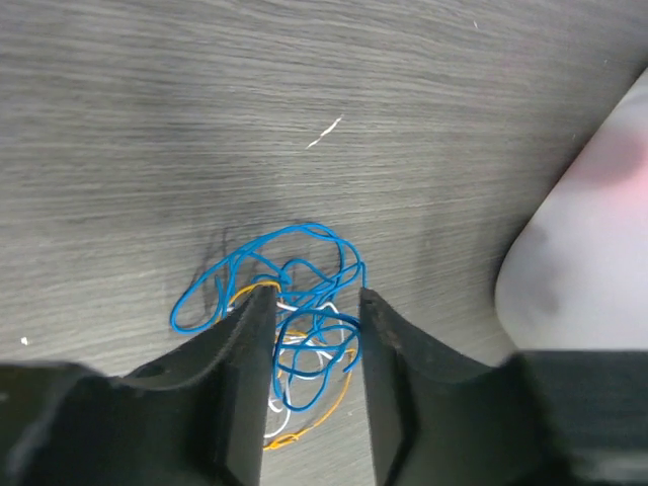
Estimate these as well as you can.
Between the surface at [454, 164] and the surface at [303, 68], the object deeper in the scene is the surface at [454, 164].
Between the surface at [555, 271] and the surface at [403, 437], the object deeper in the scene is the surface at [555, 271].
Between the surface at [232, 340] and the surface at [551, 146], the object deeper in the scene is the surface at [551, 146].
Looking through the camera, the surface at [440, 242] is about 27.6 cm away.
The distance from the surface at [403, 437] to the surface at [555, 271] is 25.3 cm.
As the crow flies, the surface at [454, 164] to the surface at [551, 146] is 10.9 cm.
